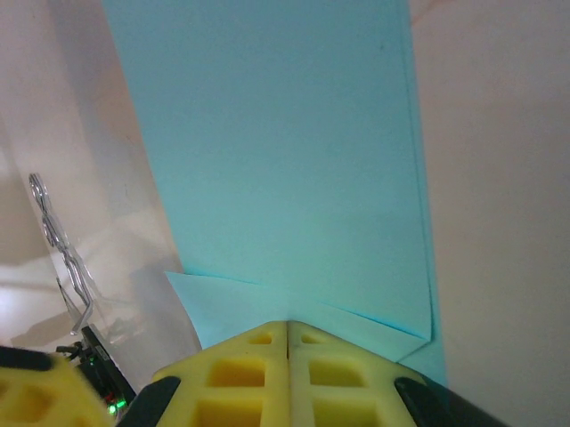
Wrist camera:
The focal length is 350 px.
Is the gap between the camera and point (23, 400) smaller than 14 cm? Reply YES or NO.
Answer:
YES
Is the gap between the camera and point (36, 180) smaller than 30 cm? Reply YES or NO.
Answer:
NO
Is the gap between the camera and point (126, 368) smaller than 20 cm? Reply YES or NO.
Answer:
NO
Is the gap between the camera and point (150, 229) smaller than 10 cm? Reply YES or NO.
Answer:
NO
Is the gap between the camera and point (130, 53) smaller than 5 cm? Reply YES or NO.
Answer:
NO
